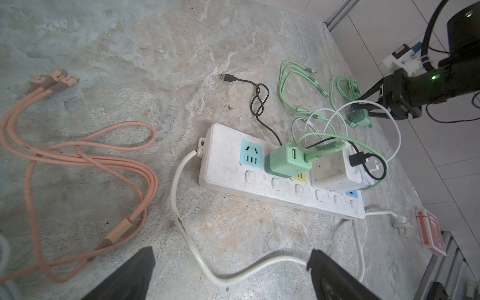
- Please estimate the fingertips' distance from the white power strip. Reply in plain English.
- Distance from the fingertips to the white power strip: 124 mm.
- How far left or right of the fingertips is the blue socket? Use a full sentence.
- The horizontal offset in the image from the tool tip to the blue socket is 29 mm to the right.
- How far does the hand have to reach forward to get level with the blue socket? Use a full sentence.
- Only counting the approach direction, the blue socket is forward of the fingertip plane by 147 mm.
